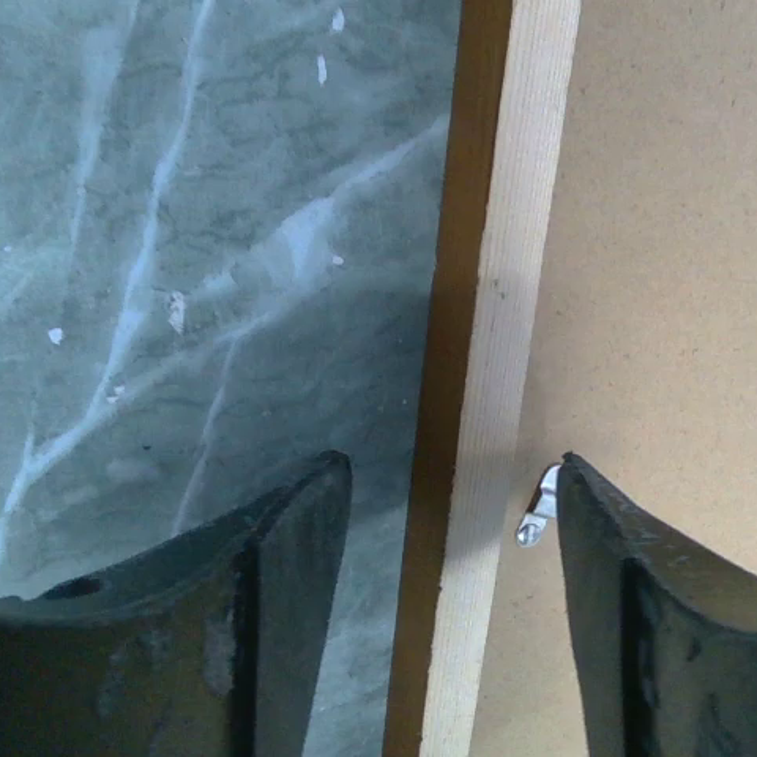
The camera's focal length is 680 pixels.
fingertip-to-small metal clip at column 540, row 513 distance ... 3.7 cm
